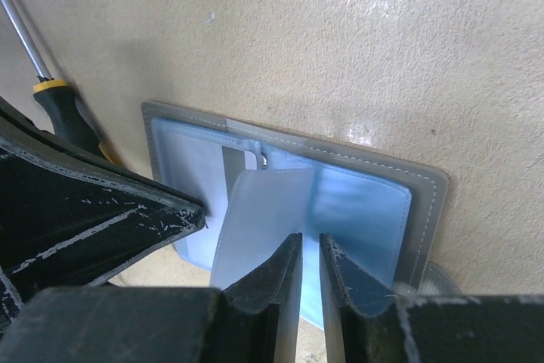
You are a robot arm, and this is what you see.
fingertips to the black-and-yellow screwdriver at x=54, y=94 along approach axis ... 9.1 cm
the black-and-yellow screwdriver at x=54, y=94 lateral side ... left
